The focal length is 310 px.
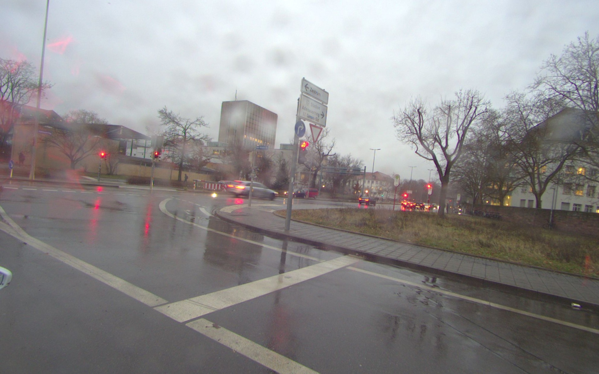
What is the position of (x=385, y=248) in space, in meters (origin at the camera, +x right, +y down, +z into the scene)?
(2.63, 1.59, 9.54)

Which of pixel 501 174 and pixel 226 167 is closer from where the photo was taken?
pixel 501 174

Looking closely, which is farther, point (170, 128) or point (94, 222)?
point (170, 128)

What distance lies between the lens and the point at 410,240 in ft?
36.2

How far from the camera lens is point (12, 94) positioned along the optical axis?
9998 mm

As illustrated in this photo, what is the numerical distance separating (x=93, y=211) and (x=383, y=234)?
1026 cm

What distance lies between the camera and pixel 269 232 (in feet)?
34.7

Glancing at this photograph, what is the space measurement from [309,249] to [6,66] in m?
13.7

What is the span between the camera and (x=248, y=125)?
11.0 meters

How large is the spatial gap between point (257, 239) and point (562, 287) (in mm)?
7684

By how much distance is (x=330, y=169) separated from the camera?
72884 mm

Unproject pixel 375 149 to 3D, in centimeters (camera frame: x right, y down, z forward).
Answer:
(1769, -1043, 7282)

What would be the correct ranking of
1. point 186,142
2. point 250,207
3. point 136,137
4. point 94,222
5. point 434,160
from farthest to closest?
point 136,137
point 186,142
point 434,160
point 250,207
point 94,222

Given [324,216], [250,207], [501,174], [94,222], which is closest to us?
[94,222]

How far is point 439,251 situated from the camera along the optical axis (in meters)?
10.1

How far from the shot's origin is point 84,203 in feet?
38.2

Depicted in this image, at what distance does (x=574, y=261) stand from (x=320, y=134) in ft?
30.2

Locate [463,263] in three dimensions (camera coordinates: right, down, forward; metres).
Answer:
(4.54, 1.84, 8.59)

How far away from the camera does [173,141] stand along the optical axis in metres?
50.6

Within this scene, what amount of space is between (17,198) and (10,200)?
0.19 meters

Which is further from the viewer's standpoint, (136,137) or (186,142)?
(136,137)

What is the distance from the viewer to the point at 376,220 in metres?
13.9

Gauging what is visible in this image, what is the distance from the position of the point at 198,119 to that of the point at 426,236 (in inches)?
1991
